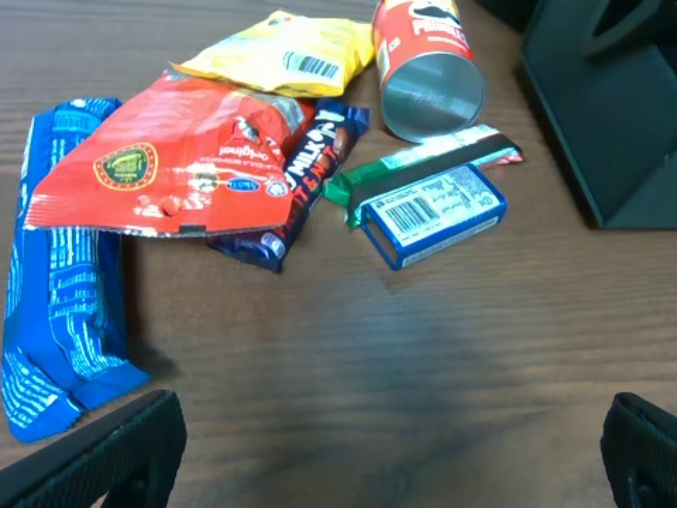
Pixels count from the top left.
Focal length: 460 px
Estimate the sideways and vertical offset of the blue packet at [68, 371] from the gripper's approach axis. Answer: Aligning the claw with the blue packet at [68, 371] in the end effector's frame takes 125 mm to the left and 47 mm down.
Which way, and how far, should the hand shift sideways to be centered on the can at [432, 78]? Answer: Roughly 26 mm to the right for the can at [432, 78].
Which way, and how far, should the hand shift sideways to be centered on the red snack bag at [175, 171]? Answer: Roughly 101 mm to the left for the red snack bag.
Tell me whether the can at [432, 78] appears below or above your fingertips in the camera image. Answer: The can at [432, 78] appears above the fingertips in the camera image.
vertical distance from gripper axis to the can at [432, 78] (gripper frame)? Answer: 45 mm up relative to the gripper axis.
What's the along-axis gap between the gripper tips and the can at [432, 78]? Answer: 231 mm ahead.
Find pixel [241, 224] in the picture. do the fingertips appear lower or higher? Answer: In the picture, the fingertips appear lower than pixel [241, 224].
